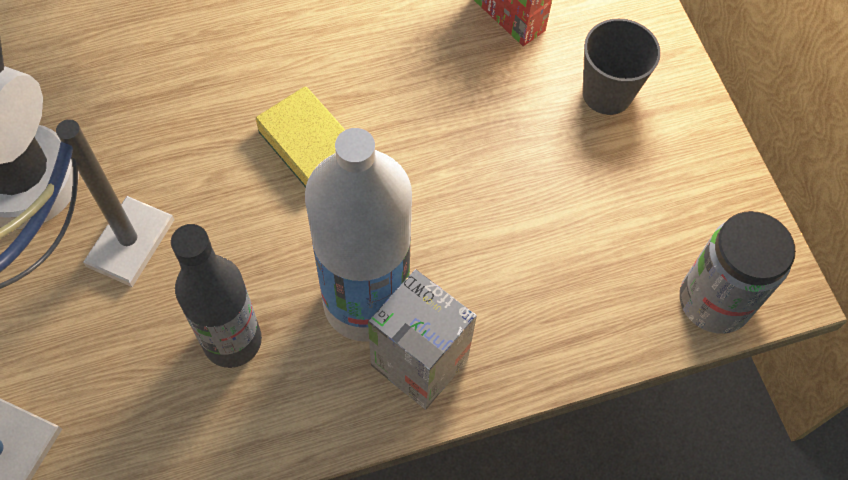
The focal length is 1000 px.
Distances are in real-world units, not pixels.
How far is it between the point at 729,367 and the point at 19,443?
1.22 metres

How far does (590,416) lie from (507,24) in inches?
31.13

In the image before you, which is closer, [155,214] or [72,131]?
[72,131]

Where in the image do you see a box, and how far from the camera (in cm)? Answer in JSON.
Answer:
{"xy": [420, 338], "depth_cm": 88.4}

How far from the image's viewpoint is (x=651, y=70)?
1064 millimetres

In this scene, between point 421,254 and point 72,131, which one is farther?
point 421,254

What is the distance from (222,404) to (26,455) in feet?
0.61

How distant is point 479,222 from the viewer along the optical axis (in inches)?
42.34

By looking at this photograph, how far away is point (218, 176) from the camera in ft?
3.58

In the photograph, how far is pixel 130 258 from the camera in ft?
3.38

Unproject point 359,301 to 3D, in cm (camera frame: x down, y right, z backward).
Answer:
(5.6, -5.9, -91.7)

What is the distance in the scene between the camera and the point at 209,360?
3.284 ft

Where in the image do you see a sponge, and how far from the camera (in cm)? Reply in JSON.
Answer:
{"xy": [300, 132], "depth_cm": 108.4}

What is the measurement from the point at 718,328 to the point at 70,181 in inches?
27.09

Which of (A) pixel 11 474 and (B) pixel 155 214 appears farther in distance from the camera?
(B) pixel 155 214

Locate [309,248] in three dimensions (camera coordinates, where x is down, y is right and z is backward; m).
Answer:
(0.009, -0.121, -1.057)

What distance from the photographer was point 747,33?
148.7cm

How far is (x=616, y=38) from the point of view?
111.4 cm

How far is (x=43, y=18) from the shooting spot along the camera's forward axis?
117.7cm
